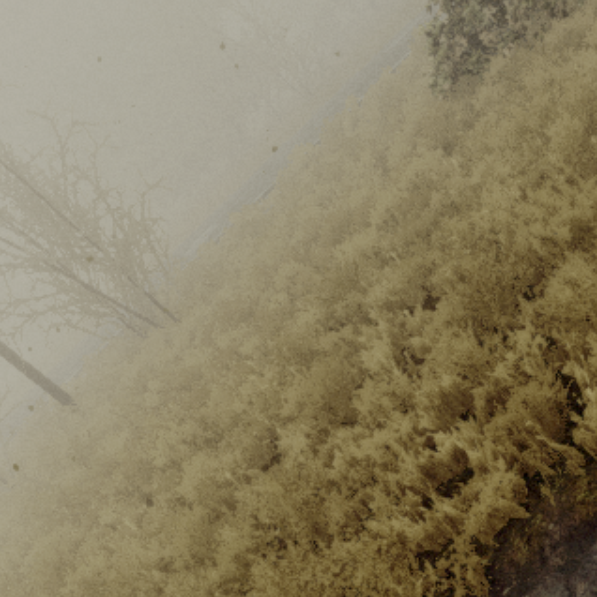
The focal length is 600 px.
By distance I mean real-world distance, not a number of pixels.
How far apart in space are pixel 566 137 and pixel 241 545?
15.1 ft

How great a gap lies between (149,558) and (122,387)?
763cm

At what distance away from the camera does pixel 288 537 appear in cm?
489

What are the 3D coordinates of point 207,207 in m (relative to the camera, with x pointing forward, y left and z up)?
(31.09, 4.39, 4.13)

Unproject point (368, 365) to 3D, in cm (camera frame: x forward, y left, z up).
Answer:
(584, -70, -68)

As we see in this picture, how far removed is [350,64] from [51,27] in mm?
16855

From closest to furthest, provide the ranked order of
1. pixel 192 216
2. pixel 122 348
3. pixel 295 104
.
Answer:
1. pixel 122 348
2. pixel 192 216
3. pixel 295 104

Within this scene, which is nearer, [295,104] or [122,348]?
[122,348]

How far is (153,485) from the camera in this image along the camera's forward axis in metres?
7.50

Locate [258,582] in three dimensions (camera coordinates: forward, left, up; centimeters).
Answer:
(397, 29, -201)

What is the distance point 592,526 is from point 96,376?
48.8ft

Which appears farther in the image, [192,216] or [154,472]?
[192,216]

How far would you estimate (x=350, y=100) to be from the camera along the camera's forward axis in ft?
58.9

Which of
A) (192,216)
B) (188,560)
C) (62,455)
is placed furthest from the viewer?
(192,216)

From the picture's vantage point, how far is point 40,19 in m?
34.5

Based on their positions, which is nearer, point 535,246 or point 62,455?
point 535,246

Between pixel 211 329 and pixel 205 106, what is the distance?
96.0ft

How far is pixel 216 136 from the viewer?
1365 inches

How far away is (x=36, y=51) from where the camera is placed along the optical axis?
112ft
